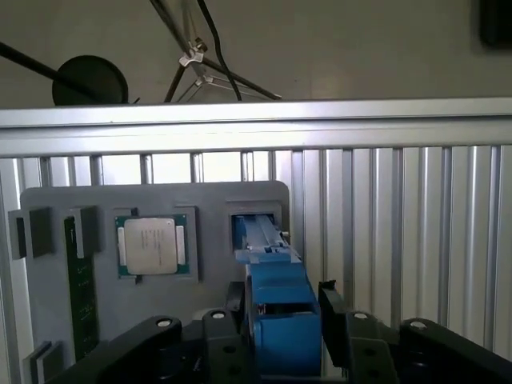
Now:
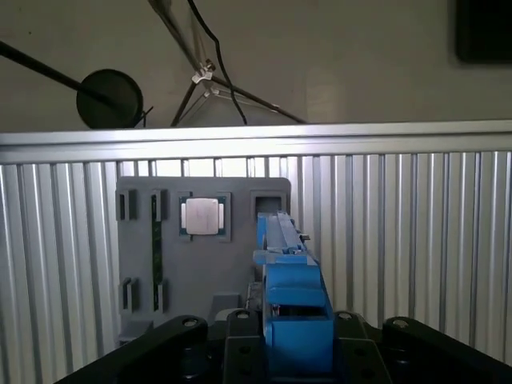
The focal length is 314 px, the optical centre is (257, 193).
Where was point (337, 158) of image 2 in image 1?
[373, 152]
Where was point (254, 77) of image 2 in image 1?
[252, 64]
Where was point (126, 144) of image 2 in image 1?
[55, 131]
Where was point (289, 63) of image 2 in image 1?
[292, 49]
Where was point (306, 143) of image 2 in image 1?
[326, 130]
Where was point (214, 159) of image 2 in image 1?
[191, 154]
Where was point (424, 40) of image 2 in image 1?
[444, 22]
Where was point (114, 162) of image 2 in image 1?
[37, 158]
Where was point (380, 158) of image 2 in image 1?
[437, 153]
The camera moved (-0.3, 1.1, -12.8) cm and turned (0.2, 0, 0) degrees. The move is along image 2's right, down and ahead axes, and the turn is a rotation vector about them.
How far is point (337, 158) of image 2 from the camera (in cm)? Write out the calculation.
Match in image 1: (373, 152)
Lens distortion: small
Corrected for the turn = (373, 152) rotated by (-0.2, 0, 0) degrees = (373, 153)
Parallax in x = 373 - 337 = 36 px
Pixels from centre = 373 - 257 = 116 px
Depth = (focal length × move right - pixels from centre × move ahead) / parallax = (314 × (-0.3) - 116 × (-12.8)) / 36 = (-94.2 - (-1484.8)) / 36 = 1390.6 / 36 = 38.6 cm
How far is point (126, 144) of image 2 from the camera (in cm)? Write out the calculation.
Match in image 1: (55, 131)
Lens distortion: small
Corrected for the turn = (55, 131) rotated by (-0.2, 0, 0) degrees = (55, 132)
Parallax in x = 55 - 126 = -71 px
Pixels from centre = 55 - 257 = -202 px
Depth = (focal length × move right - pixels from centre × move ahead) / parallax = (314 × (-0.3) - (-202) × (-12.8)) / (-71) = (-94.2 - 2585.6) / (-71) = -2679.8 / (-71) = 37.7 cm
